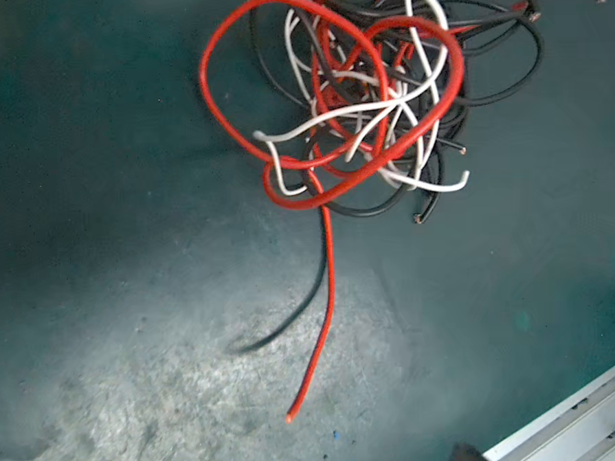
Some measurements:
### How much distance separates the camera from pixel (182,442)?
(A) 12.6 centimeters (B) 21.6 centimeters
B

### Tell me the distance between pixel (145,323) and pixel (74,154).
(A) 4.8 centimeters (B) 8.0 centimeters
B

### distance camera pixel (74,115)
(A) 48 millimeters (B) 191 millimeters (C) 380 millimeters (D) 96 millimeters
B

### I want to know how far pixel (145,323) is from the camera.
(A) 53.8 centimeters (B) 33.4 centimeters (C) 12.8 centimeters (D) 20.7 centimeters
D

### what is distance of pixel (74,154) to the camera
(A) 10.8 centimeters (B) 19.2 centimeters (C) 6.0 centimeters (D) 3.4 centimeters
B

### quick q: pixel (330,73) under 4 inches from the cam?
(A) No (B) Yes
A

